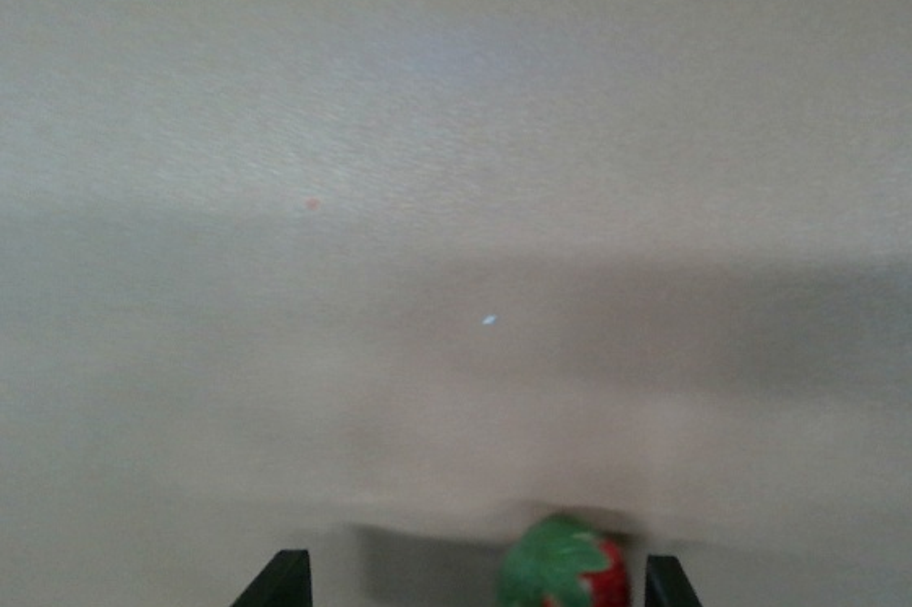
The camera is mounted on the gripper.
(1) What's the sideways correction so the jaws line up with the red strawberry seen at x=562, y=596 (millimeters)?
Solution: 19 millimetres to the right
